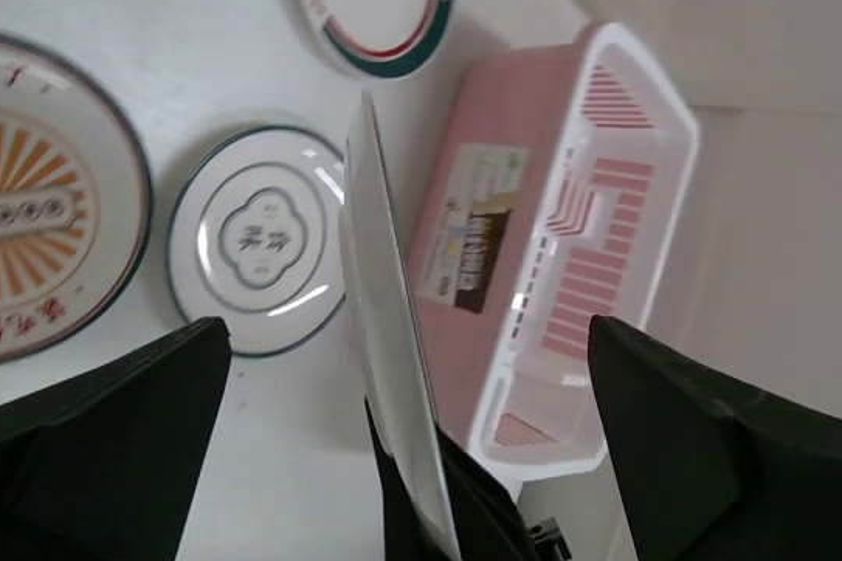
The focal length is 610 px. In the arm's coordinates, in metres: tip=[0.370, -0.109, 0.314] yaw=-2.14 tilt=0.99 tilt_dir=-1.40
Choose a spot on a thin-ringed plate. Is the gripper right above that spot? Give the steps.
Thin-ringed plate: at (261, 239)
Spot straight below the gripper: (21, 193)
Offset right in the image ≈ 0.152 m
Offset up in the image ≈ -0.058 m
Image right, in the arm's axes = (cos(yaw), sin(yaw)) = (cos(-2.14), sin(-2.14)) = (-0.539, -0.842)
Image up, in the arm's axes = (-sin(yaw), cos(yaw)) = (0.842, -0.539)
Move = offset right × image right + offset up × image up = 0.152 × (-0.539, -0.842) + (-0.058) × (0.842, -0.539) = (-0.131, -0.097) m
Goal = tip + move = (0.370, -0.109) + (-0.131, -0.097) = (0.239, -0.206) m
Length of the move = √((-0.131)² + (-0.097)²) = 0.163 m
Lined up (within 0.02 m)? 0.163 ≥ 0.02, so no
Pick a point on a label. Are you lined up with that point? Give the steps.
Label: at (478, 231)
Spot straight below the gripper: (21, 193)
Offset right in the image ≈ 0.320 m
Offset up in the image ≈ -0.071 m
Image right, in the arm's axes = (cos(yaw), sin(yaw)) = (cos(-2.14), sin(-2.14)) = (-0.539, -0.842)
Image up, in the arm's axes = (-sin(yaw), cos(yaw)) = (0.842, -0.539)
Move = offset right × image right + offset up × image up = 0.320 × (-0.539, -0.842) + (-0.071) × (0.842, -0.539) = (-0.232, -0.231) m
Goal = tip + move = (0.370, -0.109) + (-0.232, -0.231) = (0.138, -0.340) m
Length of the move = √((-0.232)² + (-0.231)²) = 0.327 m
Lined up (within 0.02 m)? 0.327 ≥ 0.02, so no
